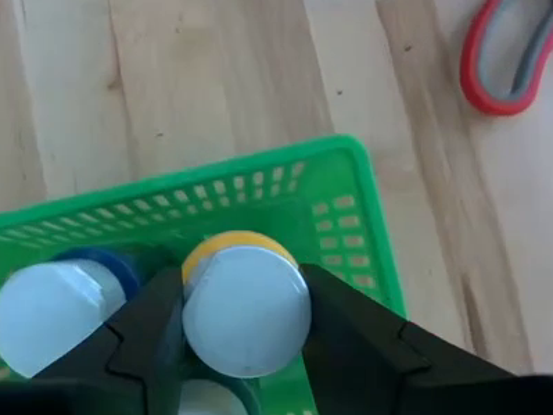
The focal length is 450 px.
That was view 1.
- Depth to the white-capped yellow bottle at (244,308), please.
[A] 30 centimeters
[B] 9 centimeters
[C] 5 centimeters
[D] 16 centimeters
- B
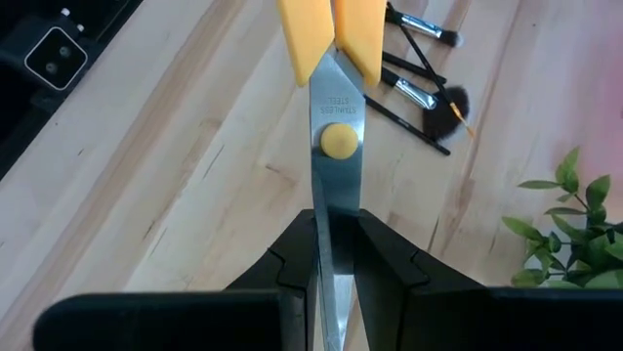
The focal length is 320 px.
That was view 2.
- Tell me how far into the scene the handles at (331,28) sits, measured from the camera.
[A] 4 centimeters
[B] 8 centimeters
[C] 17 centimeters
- B
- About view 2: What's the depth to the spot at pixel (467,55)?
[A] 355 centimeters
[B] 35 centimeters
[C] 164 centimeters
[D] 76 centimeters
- B
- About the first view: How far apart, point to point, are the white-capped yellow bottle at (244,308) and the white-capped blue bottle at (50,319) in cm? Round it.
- 5 centimeters
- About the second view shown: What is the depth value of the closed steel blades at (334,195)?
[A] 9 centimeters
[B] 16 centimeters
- A
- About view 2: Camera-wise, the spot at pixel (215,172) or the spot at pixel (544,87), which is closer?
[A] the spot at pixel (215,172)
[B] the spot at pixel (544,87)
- A
